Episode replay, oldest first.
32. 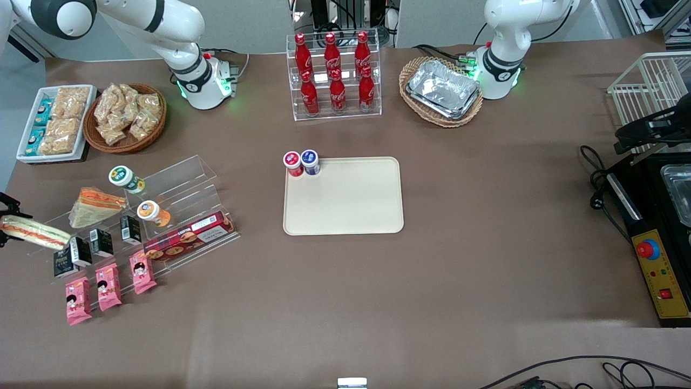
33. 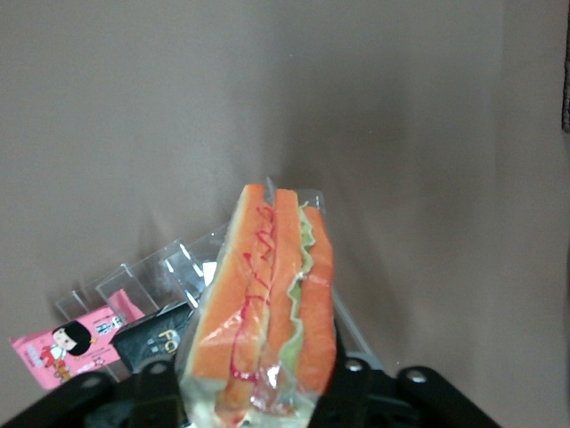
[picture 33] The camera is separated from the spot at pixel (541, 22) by 330 millimeters.
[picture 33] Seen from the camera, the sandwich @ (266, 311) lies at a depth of 120 millimeters.
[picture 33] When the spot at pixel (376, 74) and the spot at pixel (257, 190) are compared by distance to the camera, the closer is the spot at pixel (257, 190).
